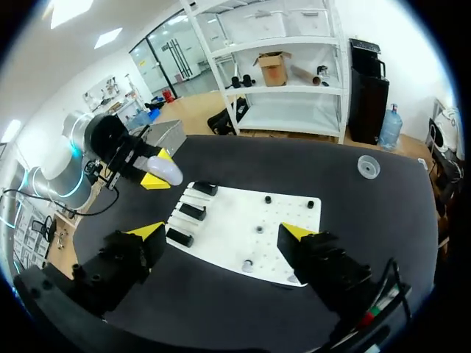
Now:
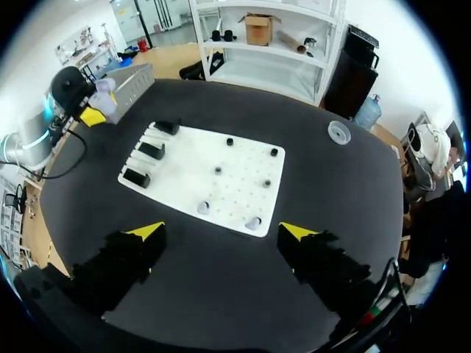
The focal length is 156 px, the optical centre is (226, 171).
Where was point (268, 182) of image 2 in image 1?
hidden
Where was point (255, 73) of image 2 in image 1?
[280, 115]
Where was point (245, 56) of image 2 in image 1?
[267, 99]
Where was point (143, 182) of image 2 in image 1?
[188, 242]
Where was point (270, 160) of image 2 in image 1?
[307, 213]
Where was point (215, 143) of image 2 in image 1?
[254, 202]
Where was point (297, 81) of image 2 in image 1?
[320, 114]
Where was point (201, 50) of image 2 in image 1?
[224, 98]
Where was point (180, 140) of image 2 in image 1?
[220, 201]
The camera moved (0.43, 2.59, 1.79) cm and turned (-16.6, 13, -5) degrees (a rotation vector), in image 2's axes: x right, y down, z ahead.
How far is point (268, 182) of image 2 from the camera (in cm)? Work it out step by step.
In image 1: hidden, so can't triangulate
Estimated depth ≈ 23.5 cm
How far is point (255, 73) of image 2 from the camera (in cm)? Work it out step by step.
In image 1: (280, 115)
Lens distortion: too large to triangulate
Estimated depth ≈ 140.2 cm
